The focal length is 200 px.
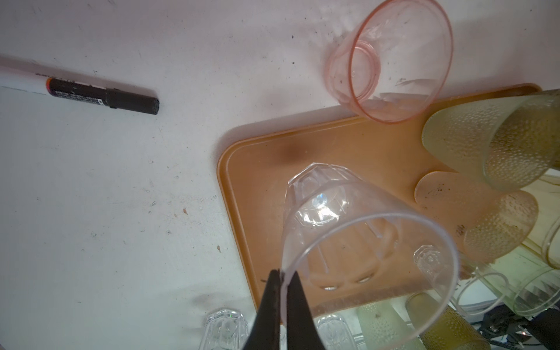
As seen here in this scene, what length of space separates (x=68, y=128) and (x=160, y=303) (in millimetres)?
233

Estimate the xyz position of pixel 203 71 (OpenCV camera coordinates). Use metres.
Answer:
(-0.074, -0.089, 0.185)

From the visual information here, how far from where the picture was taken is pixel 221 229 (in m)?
0.25

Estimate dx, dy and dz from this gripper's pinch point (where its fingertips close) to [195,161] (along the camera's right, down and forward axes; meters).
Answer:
(-0.092, -0.062, 0.119)

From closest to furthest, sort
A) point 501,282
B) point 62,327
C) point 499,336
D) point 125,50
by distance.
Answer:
point 125,50, point 501,282, point 62,327, point 499,336

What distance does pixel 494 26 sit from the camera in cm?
20.2

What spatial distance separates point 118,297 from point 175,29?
31.8 centimetres

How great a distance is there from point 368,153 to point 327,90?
8.4 cm

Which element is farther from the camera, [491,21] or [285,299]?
[491,21]

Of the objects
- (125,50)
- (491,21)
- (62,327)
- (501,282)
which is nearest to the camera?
(125,50)

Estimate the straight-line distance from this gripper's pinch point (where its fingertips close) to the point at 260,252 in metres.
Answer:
0.17

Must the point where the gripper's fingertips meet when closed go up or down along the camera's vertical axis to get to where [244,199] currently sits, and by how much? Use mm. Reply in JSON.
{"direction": "up", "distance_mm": 22}

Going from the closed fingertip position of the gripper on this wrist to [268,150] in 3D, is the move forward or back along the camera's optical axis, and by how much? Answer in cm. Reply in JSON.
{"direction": "forward", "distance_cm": 12.1}

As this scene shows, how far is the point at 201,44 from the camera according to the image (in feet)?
0.58

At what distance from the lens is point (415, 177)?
0.817ft

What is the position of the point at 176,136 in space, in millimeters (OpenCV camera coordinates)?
(-109, -34, 202)

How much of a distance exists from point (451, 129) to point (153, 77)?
286 millimetres

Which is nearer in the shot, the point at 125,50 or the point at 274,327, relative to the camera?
the point at 274,327

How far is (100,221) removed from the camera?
224mm

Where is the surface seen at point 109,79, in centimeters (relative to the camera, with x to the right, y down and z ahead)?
(-15.7, -8.0, 17.9)

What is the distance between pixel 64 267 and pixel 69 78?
213 millimetres

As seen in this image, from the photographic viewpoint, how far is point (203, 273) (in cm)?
26.6

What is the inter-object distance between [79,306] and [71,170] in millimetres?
189

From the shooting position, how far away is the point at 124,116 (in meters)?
0.19

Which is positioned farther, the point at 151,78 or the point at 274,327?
the point at 151,78

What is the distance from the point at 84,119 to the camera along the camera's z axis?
18.8 cm

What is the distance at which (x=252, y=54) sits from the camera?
0.605 ft
